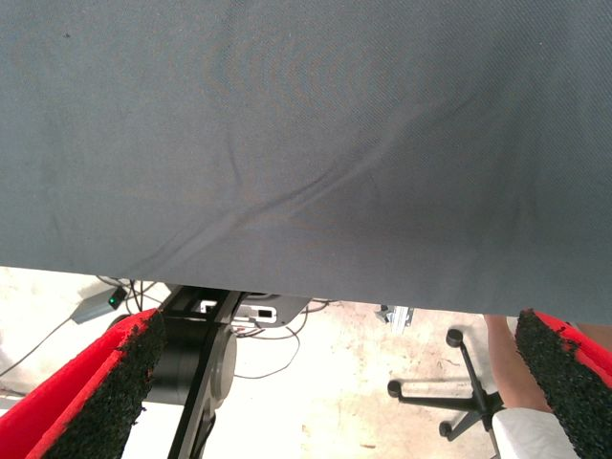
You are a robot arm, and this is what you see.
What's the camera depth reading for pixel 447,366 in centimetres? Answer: Close to 136.3 cm.
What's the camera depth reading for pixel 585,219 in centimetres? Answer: Close to 20.6 cm.
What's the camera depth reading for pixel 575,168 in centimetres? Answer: Close to 19.1 cm.
